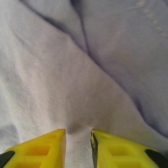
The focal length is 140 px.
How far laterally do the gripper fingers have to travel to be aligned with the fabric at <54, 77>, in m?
left: 0.016 m
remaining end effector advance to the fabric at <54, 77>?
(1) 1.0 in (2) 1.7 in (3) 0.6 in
3
